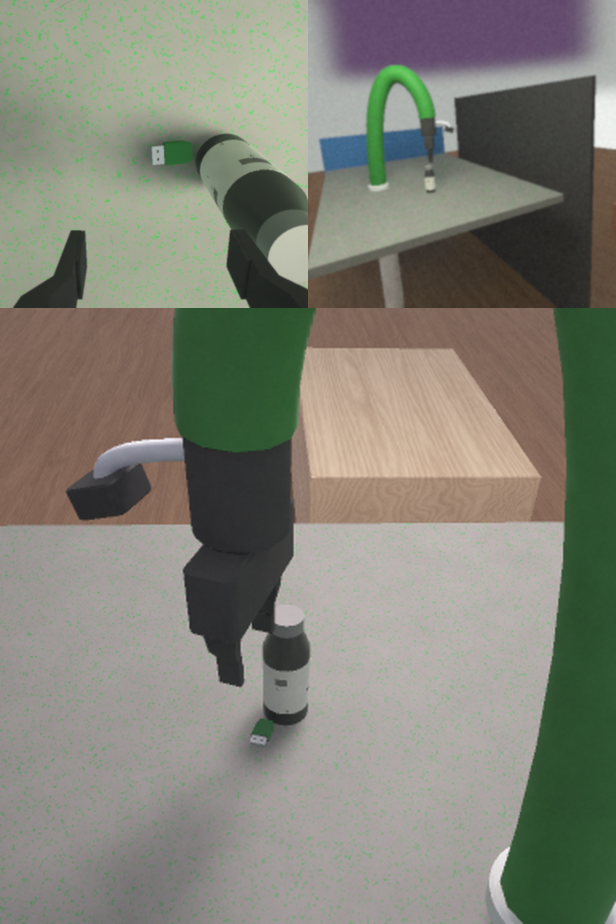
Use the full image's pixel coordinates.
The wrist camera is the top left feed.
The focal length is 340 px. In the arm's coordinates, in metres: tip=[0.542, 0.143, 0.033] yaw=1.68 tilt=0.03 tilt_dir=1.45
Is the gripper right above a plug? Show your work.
Plug: at (171, 152)
Where the gripper would land: (137, 151)
Gap right in the picture ≈ 0.024 m
Gap up in the picture ≈ 0.002 m
Picture right, in the arm's axes = (cos(yaw), sin(yaw)) = (cos(1.68), sin(1.68)) = (-0.109, 0.994)
Picture up, in the arm's axes = (-sin(yaw), cos(yaw)) = (-0.994, -0.109)
Move = gap right × picture right + gap up × picture up = 0.024 × (-0.109, 0.994) + 0.002 × (-0.994, -0.109) = (-0.005, 0.024) m
Goal = tip + move = (0.542, 0.143) + (-0.005, 0.024) = (0.537, 0.167) m
Length of the move = √((-0.005)² + 0.024²) = 0.025 m
Lined up (within 0.02 m)? 0.025 ≥ 0.02, so no
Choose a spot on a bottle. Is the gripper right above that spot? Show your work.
Bottle: at (264, 207)
Where the gripper would land: (137, 151)
Gap right in the picture ≈ 0.055 m
Gap up in the picture ≈ 0.004 m
Picture right, in the arm's axes = (cos(yaw), sin(yaw)) = (cos(1.68), sin(1.68)) = (-0.109, 0.994)
Picture up, in the arm's axes = (-sin(yaw), cos(yaw)) = (-0.994, -0.109)
Move = gap right × picture right + gap up × picture up = 0.055 × (-0.109, 0.994) + 0.004 × (-0.994, -0.109) = (-0.010, 0.054) m
Goal = tip + move = (0.542, 0.143) + (-0.010, 0.054) = (0.532, 0.197) m
Length of the move = √((-0.010)² + 0.054²) = 0.055 m
Lined up (within 0.02 m)? 0.055 ≥ 0.02, so no
